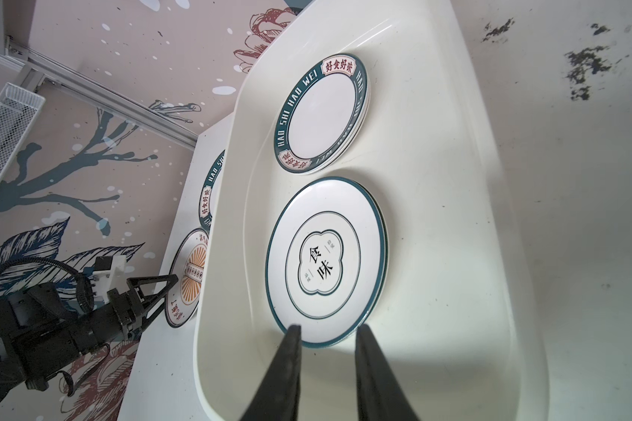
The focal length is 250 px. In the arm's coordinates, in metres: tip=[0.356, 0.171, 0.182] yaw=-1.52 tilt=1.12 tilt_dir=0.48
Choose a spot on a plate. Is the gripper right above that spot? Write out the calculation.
Plate: pixel (327, 243)
Going straight down, the gripper lands at: (455, 335)
Offset right in the picture ≈ -0.120 m
Offset up in the picture ≈ 0.092 m
Picture right, in the arm's axes = (cos(yaw), sin(yaw)) = (cos(-1.52), sin(-1.52)) = (0.051, -0.999)
Picture up, in the arm's axes = (-sin(yaw), cos(yaw)) = (0.999, 0.051)
Move = offset right × picture right + offset up × picture up = -0.120 × (0.051, -0.999) + 0.092 × (0.999, 0.051) = (0.086, 0.125) m
Target = tip + move = (0.356, 0.171) + (0.086, 0.125) = (0.442, 0.296) m
Length of the move = √(0.086² + 0.125²) = 0.152 m
Lined up (within 0.02 m)? 0.152 ≥ 0.02, so no
